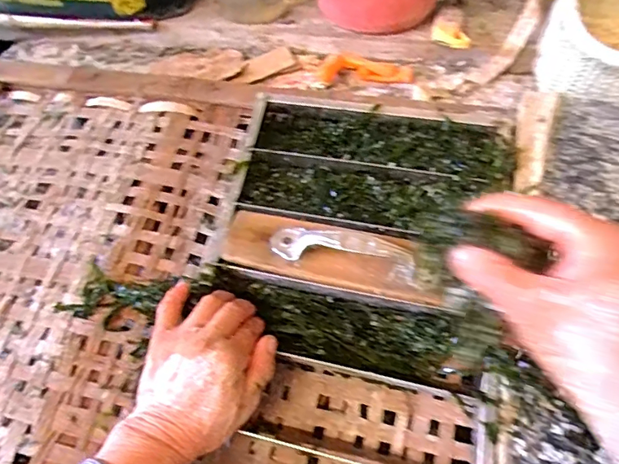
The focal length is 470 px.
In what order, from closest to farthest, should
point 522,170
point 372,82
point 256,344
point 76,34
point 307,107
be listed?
1. point 256,344
2. point 522,170
3. point 307,107
4. point 372,82
5. point 76,34

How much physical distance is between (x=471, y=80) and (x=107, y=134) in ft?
1.417

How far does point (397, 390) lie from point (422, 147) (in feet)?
0.762

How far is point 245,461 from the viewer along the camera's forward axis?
37.2 cm

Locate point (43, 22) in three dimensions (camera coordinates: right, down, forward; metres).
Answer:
(-0.383, -0.302, 0.653)

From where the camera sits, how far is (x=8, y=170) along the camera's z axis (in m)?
0.520

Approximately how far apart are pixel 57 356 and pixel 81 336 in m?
0.025

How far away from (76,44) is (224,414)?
1.963ft

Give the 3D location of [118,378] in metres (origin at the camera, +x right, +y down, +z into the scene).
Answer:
(-0.162, 0.125, 0.391)

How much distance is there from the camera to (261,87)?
56.9cm

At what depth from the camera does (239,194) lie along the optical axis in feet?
1.467

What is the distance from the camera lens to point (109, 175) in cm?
48.9

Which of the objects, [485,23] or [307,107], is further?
[485,23]

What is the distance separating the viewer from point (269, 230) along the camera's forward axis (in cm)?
42.9

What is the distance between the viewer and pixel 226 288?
0.420 m

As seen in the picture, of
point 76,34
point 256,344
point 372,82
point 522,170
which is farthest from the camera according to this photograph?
point 76,34

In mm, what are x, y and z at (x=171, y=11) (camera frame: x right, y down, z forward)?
(-195, -310, 653)

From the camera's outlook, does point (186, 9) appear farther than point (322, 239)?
Yes

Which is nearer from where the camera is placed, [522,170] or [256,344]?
[256,344]

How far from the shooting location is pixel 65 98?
1.874 feet

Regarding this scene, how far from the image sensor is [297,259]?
15.99 inches

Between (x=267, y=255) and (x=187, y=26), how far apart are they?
0.428 metres

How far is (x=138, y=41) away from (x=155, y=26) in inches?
1.40
